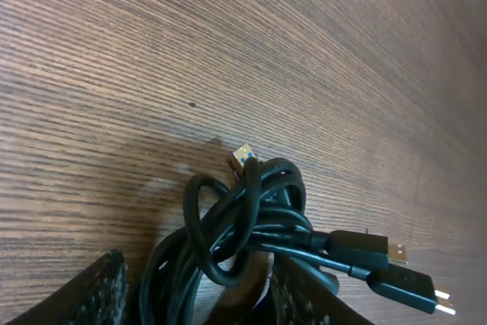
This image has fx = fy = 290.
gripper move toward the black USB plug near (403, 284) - 3.1 inches to the right, 0.8 inches down, 0.4 inches forward
